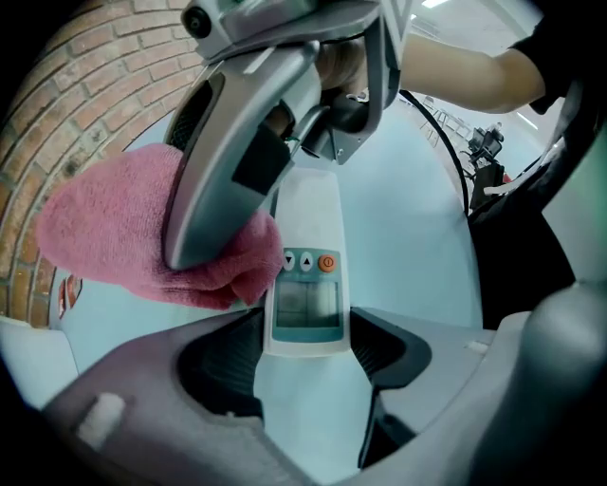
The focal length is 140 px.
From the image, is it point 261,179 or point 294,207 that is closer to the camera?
point 261,179

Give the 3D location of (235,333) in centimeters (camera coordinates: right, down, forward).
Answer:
(-2.6, 3.5, 4.4)

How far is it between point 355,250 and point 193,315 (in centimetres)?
14.7

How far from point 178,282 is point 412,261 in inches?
7.90

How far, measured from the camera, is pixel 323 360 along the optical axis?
0.087 metres

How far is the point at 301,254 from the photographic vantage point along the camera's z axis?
0.079 m

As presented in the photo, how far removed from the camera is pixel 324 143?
105mm

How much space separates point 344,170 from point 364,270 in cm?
12.4

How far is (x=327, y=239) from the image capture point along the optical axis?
8.6 centimetres

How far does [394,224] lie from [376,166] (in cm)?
9.5

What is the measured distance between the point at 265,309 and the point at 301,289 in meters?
0.022

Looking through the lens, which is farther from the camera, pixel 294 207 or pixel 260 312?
pixel 294 207

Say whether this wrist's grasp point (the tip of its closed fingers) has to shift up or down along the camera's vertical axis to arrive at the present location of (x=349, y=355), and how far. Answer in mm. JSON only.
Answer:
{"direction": "down", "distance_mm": 36}

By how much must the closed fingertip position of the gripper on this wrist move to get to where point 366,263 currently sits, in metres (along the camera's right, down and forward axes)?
(0.045, -0.031, 0.012)

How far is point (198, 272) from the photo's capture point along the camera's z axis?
84 mm

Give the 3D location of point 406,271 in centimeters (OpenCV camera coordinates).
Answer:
(9.7, 3.2, 12.3)

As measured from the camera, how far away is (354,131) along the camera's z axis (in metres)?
0.083

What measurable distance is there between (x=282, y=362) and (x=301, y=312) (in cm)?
5.6

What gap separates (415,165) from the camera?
20.4 cm

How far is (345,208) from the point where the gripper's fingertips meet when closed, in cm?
9.6

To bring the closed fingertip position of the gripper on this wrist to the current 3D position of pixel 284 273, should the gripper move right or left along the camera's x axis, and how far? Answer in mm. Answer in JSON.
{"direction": "left", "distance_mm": 22}

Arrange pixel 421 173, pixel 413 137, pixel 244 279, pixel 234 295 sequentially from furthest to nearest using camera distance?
pixel 413 137 → pixel 421 173 → pixel 234 295 → pixel 244 279

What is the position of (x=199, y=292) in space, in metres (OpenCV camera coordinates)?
(-0.084, 0.042, 0.092)

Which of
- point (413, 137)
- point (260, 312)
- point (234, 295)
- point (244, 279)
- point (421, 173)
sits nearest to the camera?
point (260, 312)

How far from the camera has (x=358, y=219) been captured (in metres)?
0.139

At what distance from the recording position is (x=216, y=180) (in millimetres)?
50

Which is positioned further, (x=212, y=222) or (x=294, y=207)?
(x=294, y=207)
